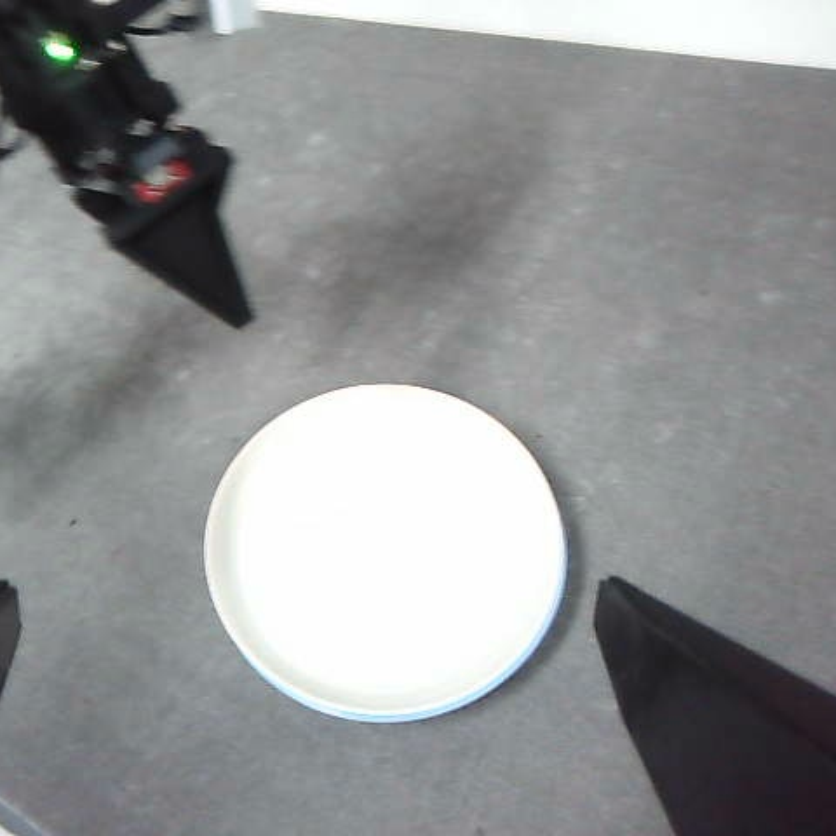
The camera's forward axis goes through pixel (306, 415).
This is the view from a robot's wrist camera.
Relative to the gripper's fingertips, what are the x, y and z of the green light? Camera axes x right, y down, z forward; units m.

(-0.105, -0.185, 0.209)

